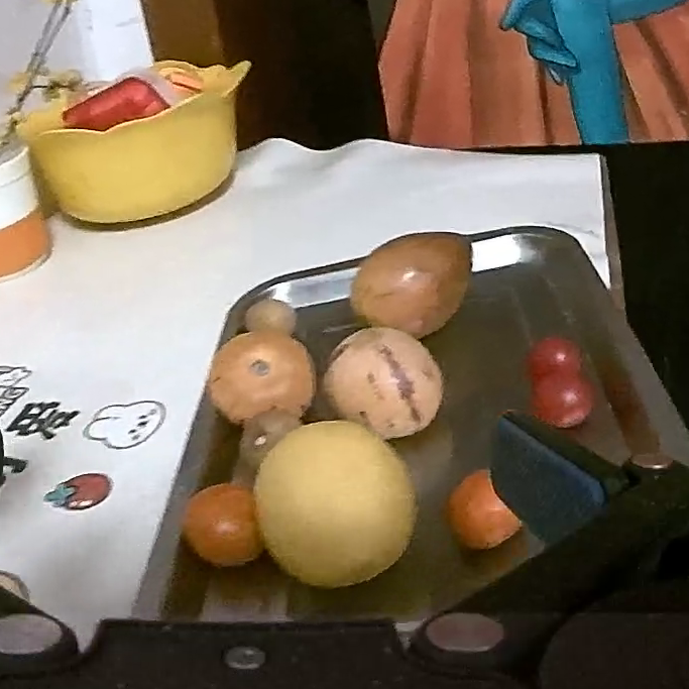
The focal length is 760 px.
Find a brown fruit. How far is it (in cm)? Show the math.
Position in the image: (408, 284)
Edge pixels: (361, 264), (464, 294)
Size in pixels = √((464 − 361)² + (294 − 264)²) = 107 px
Real size ≈ 5.4 cm
Depth = focal length × real size ÷ size in pixels = 760 × 5.4 ÷ 107 = 38.4 cm
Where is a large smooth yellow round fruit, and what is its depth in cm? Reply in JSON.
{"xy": [335, 498], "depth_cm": 22.6}
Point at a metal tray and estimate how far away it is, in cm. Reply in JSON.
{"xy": [542, 284], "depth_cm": 38.5}
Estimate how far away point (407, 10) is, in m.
0.860
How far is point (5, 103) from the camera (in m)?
0.654
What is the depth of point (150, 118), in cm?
55.6
